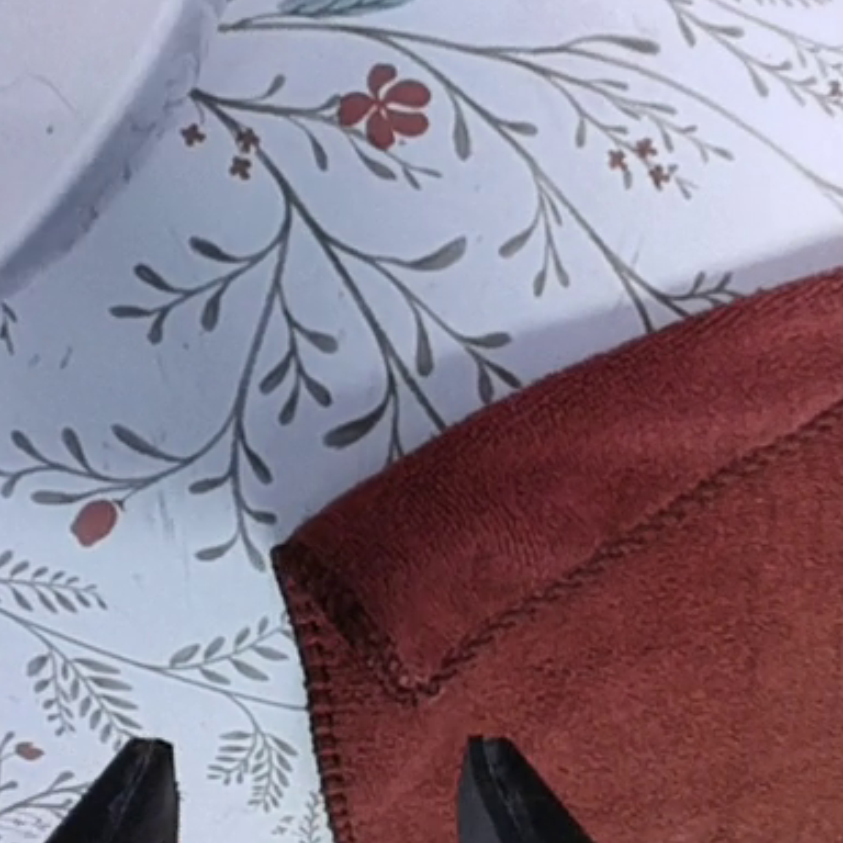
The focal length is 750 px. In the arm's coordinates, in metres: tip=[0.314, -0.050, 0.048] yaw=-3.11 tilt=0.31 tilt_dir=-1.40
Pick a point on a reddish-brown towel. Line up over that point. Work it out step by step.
Reddish-brown towel: at (714, 567)
Where the gripper would land: (327, 642)
Error right in the image ≈ 0.078 m
Error up in the image ≈ 0.011 m
Image right, in the arm's axes = (cos(yaw), sin(yaw)) = (cos(-3.11), sin(-3.11)) = (-1.000, -0.032)
Image up, in the arm's axes = (-sin(yaw), cos(yaw)) = (0.032, -1.000)
Move = error right × image right + error up × image up = 0.078 × (-1.000, -0.032) + 0.011 × (0.032, -1.000) = (-0.078, -0.013) m
Target = tip + move = (0.314, -0.050) + (-0.078, -0.013) = (0.236, -0.063) m
Distance to move = √((-0.078)² + (-0.013)²) = 0.079 m
Lined up before the move (within 0.02 m)? 0.079 ≥ 0.02, so no
